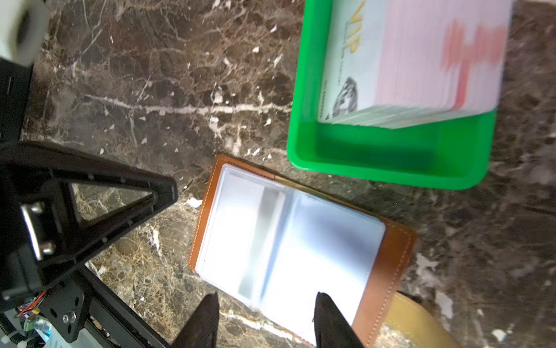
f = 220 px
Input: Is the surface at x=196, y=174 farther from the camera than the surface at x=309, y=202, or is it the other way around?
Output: the surface at x=196, y=174
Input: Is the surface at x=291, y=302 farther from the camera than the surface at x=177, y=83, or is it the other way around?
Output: the surface at x=177, y=83
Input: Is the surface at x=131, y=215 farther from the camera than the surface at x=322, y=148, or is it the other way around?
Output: the surface at x=322, y=148
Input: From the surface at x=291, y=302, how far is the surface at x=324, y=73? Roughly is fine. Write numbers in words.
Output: sixteen centimetres
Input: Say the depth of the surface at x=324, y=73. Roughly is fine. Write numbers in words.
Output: sixteen centimetres
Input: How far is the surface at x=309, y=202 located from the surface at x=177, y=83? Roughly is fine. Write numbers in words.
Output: seventeen centimetres
